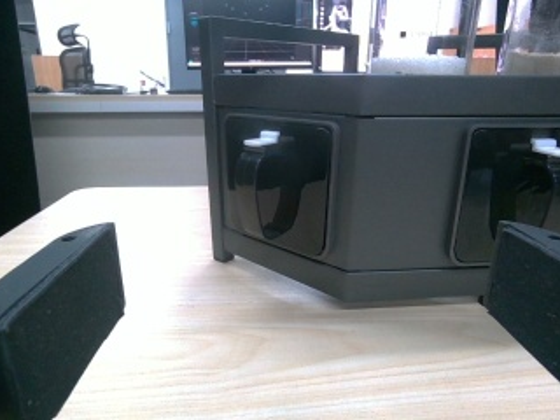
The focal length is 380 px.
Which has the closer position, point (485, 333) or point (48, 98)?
point (485, 333)

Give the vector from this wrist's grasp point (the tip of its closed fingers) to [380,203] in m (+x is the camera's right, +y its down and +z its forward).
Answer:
(0.047, -0.011, 0.088)

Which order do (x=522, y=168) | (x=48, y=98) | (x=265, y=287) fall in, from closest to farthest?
1. (x=522, y=168)
2. (x=265, y=287)
3. (x=48, y=98)

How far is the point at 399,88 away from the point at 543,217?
0.095 meters

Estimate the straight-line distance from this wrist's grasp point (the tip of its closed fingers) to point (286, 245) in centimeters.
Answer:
12.0

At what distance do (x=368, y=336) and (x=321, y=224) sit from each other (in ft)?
0.210

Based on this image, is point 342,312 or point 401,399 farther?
point 342,312

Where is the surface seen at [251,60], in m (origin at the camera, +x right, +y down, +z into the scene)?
(-0.142, -0.728, 1.846)

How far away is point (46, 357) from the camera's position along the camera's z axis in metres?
0.063

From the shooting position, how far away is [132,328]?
0.202 metres

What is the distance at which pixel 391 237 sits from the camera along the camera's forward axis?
209 millimetres

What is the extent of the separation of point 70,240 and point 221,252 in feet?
0.671

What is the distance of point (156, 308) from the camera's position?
0.728 ft

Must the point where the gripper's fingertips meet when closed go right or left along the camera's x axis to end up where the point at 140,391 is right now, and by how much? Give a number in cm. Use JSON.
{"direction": "left", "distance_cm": 6.5}

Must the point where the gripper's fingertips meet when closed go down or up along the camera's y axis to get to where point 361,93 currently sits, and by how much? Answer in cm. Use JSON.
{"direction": "up", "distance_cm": 6.4}

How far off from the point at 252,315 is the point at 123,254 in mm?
138

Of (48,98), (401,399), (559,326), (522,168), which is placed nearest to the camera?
(559,326)

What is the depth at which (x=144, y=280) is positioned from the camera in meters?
0.255

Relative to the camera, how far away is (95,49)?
2.725 m

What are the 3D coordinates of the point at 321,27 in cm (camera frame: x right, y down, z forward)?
(19.2, -86.0, 179.4)

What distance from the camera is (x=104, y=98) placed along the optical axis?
1466 mm

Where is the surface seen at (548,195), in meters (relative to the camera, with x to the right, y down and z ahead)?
(0.129, -0.007, 0.186)

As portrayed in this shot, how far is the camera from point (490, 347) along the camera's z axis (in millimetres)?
194

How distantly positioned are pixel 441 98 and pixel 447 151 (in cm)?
2.7

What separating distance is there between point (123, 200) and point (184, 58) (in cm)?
158.6

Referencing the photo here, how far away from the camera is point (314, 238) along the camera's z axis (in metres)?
0.217

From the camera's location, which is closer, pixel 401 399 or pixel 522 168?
pixel 401 399
